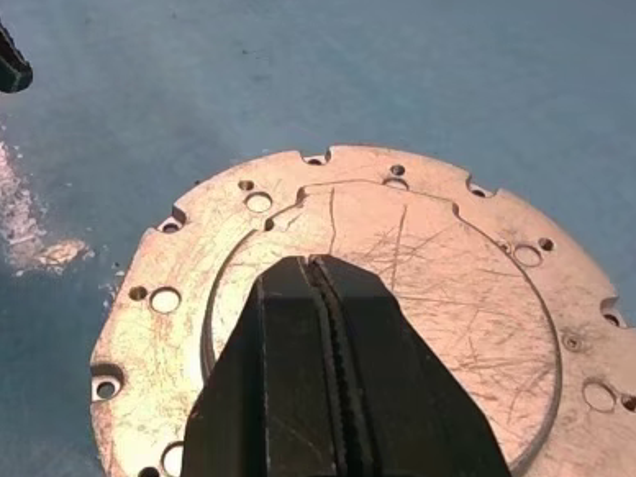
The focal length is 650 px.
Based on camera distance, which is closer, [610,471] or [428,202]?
[610,471]

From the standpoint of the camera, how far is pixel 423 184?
0.428ft

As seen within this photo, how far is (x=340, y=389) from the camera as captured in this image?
7.1 centimetres

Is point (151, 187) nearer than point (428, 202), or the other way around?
point (428, 202)

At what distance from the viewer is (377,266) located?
0.114m

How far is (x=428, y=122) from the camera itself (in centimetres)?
23.9

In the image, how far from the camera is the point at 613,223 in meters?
0.212

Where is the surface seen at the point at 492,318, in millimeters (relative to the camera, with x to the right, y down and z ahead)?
(28, 13, 109)

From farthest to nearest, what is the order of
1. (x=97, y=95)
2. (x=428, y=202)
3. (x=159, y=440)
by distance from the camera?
(x=97, y=95) > (x=428, y=202) > (x=159, y=440)

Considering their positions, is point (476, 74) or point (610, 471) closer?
point (610, 471)

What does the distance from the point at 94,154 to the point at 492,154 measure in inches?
5.37

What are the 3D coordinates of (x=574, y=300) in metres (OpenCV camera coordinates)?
(0.042, 0.010, 0.114)

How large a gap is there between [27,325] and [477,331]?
0.394ft

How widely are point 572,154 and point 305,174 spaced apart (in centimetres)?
13.5

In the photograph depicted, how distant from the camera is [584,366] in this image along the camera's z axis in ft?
0.354

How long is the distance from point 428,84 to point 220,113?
0.267 ft

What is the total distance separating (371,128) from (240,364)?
6.80 inches

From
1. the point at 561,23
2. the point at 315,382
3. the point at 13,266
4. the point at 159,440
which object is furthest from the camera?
the point at 561,23

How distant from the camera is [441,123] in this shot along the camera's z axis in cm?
23.8

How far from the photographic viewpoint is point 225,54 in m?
0.258

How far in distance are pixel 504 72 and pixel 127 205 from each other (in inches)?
6.18

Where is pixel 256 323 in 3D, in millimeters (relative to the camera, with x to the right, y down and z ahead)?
(-7, 10, 76)

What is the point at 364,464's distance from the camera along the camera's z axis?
0.064m
